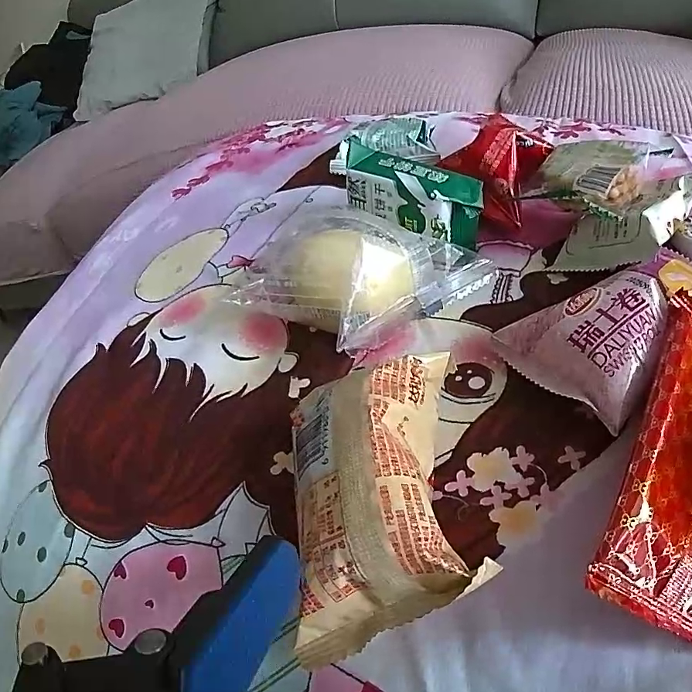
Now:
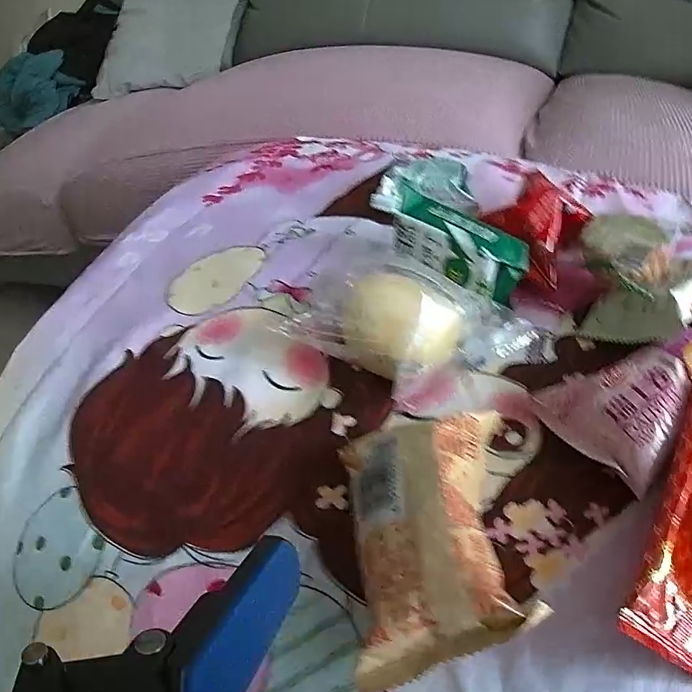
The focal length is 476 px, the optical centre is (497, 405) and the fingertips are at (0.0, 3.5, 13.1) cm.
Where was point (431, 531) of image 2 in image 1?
[357, 481]
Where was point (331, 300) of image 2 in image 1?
[280, 263]
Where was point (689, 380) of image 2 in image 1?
[666, 300]
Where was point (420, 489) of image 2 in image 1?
[349, 438]
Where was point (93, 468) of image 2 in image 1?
[67, 462]
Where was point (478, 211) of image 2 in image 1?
[437, 160]
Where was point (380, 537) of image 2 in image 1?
[311, 494]
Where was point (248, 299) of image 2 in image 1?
[209, 278]
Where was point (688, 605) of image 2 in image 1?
[679, 556]
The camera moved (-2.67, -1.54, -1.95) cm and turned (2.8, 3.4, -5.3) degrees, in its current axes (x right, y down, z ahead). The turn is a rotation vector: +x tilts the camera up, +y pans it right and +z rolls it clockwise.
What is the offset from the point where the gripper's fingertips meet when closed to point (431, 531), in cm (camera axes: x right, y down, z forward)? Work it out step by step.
In image 1: (357, 481)
Lens distortion: small
Without the rotation = (357, 481) rotated by (-2.8, -3.4, 5.3) degrees = (317, 492)
Shift in x = 317 - 431 = -114 px
Pixels from centre = 317 - 497 = -180 px
Depth = (focal length · move right - pixels from centre · move ahead) / shift = (476 · (-2.67) - (-180) · (-1.95)) / (-114) = (-1270.92 - 351) / (-114) = -1621.92 / (-114) = 14.2 cm
Right of the camera = (x - centre x) · depth / focal length = (431 - 497) · 14.2 / 476 = -2.0 cm
Down from the camera = (y - centre y) · depth / focal length = (531 - 405) · 14.2 / 476 = 3.8 cm
From the fingertips = (right, down, depth) - fingertips = (-2.0, 3.8, 14.2) - (0.0, 3.5, 13.1) = (-2.0, 0.3, 1.1) cm
Between the fingers? maybe
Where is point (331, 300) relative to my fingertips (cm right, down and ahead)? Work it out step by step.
In image 1: (280, 263)
Lens distortion: too large to triangulate
Depth ≈ 20.1 cm
Right of the camera ≈ -7.5 cm
Down from the camera ≈ -4.7 cm
From the fingertips = (right, down, depth) - fingertips = (-7.5, -4.7, 20.1) - (0.0, 3.5, 13.1) = (-7.5, -8.2, 7.0) cm
Between the fingers? no
